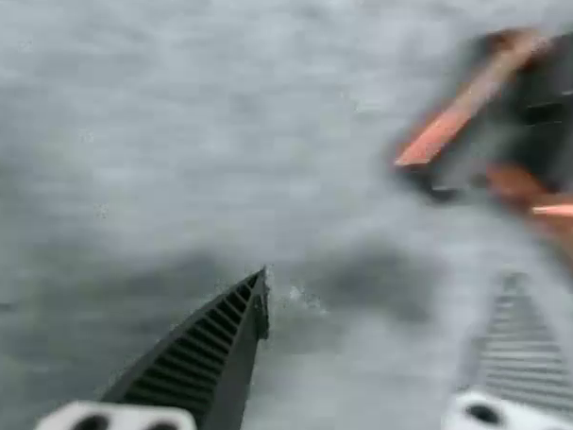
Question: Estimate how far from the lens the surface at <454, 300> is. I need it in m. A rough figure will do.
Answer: 0.13

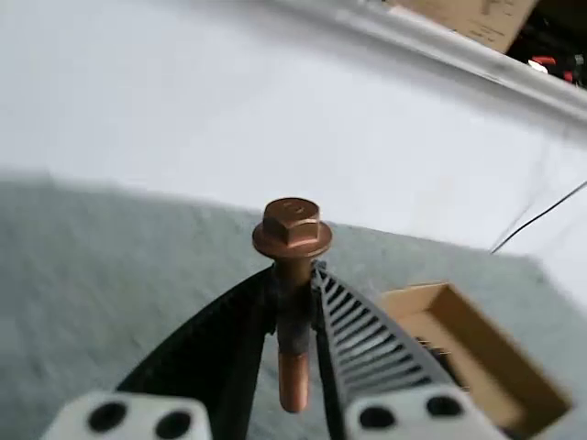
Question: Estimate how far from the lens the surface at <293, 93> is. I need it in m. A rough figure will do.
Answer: 0.46

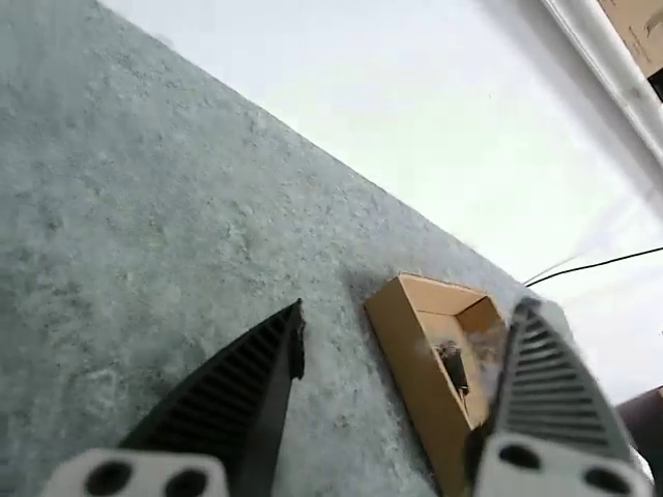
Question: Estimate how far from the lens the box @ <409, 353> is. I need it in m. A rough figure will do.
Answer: 0.33

